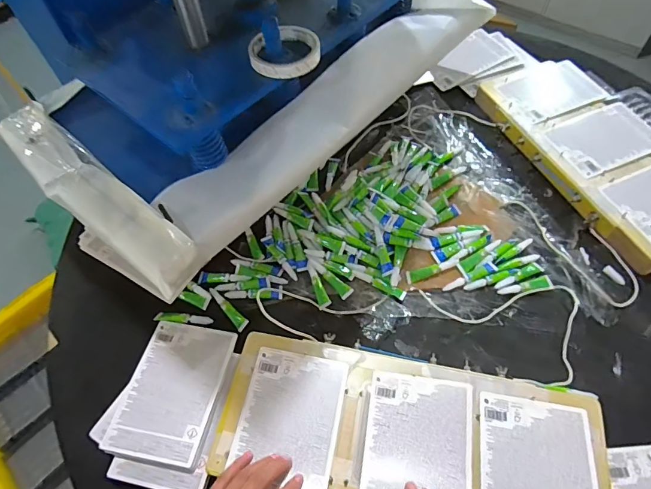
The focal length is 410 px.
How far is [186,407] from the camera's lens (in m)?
0.507

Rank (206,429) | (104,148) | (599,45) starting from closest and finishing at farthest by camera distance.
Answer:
(206,429) < (104,148) < (599,45)

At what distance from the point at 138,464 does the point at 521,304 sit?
1.750ft

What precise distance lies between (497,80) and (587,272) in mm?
399

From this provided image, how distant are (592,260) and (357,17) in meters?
0.489

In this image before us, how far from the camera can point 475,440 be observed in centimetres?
45.9

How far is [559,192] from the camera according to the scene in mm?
671

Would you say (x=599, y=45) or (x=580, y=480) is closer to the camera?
(x=580, y=480)

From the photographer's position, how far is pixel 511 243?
24.54 inches

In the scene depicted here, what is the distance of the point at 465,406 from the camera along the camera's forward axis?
47.2 centimetres

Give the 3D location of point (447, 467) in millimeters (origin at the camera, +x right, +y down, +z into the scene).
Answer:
(131, 239, 444)

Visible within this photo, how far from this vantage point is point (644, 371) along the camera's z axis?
53.3 cm

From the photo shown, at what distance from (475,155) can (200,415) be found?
0.607m

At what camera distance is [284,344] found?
1.722 ft

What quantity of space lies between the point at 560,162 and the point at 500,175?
0.297 feet

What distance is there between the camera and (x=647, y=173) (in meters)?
0.640

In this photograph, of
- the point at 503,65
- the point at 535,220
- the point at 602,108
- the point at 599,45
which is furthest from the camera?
the point at 599,45

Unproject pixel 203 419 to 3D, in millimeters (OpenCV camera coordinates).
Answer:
(-148, 212, 500)

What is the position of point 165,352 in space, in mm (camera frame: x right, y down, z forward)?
(-217, 146, 556)

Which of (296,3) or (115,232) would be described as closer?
(115,232)

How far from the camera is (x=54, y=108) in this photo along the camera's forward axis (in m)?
0.591

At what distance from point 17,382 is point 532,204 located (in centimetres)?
97.7

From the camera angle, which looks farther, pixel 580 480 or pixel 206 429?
pixel 206 429
